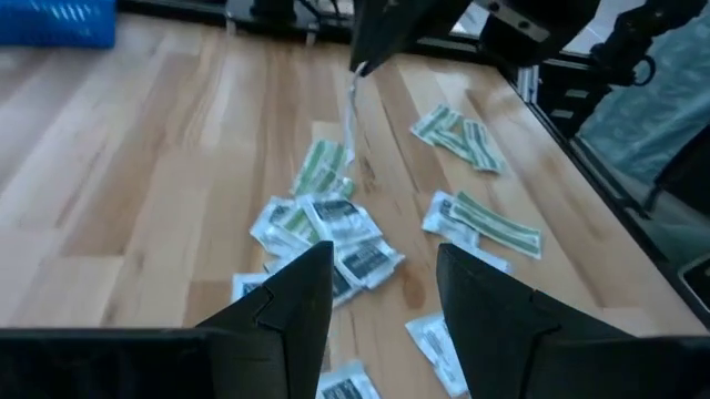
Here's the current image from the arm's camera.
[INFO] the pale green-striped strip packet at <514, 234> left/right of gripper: Right.
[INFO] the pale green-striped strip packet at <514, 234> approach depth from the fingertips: 7.8in.
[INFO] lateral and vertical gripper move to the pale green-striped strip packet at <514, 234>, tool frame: Right 5.2in / down 3.3in.
